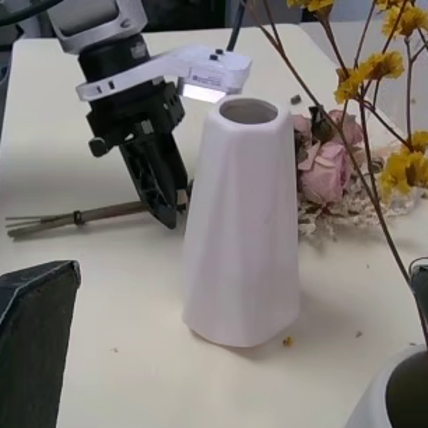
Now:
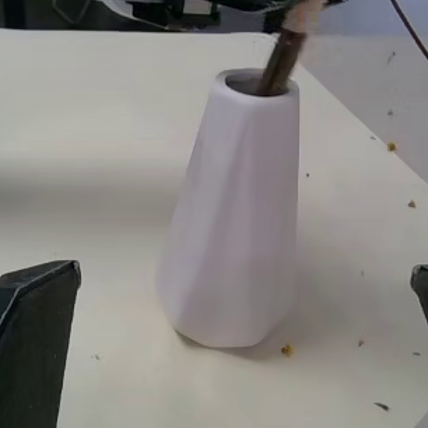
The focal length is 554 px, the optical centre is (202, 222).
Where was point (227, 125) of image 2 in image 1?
[216, 149]
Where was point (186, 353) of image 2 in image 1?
[198, 348]
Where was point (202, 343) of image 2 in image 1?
[211, 340]
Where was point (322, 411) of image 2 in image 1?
[318, 402]
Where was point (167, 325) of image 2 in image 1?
[181, 320]
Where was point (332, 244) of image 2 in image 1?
[342, 241]
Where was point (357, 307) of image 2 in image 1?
[361, 302]
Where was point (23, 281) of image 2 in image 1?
on the gripper
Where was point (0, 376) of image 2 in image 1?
on the gripper
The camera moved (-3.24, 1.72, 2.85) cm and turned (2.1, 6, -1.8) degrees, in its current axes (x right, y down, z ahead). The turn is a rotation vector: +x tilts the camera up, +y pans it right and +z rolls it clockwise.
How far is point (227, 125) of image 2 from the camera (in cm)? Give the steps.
Same point in image 1: (216, 149)
Lens distortion: small
Without the rotation = (216, 149) rotated by (-2.1, -6, 1.8) degrees = (160, 169)
Parallax in x = 160 − 227 = -67 px
Pixels from centre = 160 − 202 = -42 px
Depth = (focal length × move right − pixels from centre × move ahead) / parallax = (554 × (-3.24) − (-42) × 2.85) / (-67) = (-1794.96 − (-119.7)) / (-67) = -1675.26 / (-67) = 25.0 cm
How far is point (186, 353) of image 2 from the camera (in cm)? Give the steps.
Same point in image 1: (198, 348)
Lens distortion: small
Without the rotation = (198, 348) rotated by (-2.1, -6, 1.8) degrees = (135, 369)
Parallax in x = 135 − 186 = -51 px
Pixels from centre = 135 − 202 = -67 px
Depth = (focal length × move right − pixels from centre × move ahead) / parallax = (554 × (-3.24) − (-67) × 2.85) / (-51) = (-1794.96 − (-190.95)) / (-51) = -1604.01 / (-51) = 31.5 cm
